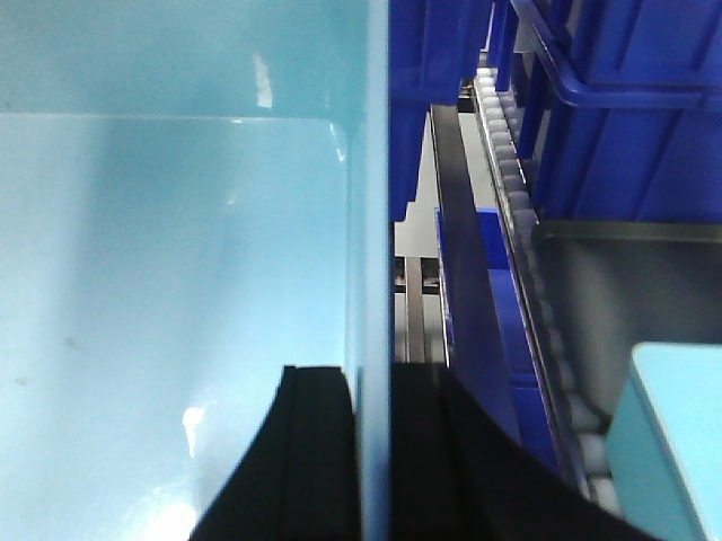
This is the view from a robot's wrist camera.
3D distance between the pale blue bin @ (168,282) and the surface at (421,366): 13.0 cm.
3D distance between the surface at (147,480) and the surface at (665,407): 28.3 cm.
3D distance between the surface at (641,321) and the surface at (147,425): 44.0 cm.
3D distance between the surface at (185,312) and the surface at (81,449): 5.3 cm.
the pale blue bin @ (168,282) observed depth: 20.6 cm.
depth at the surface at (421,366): 10.6 cm.
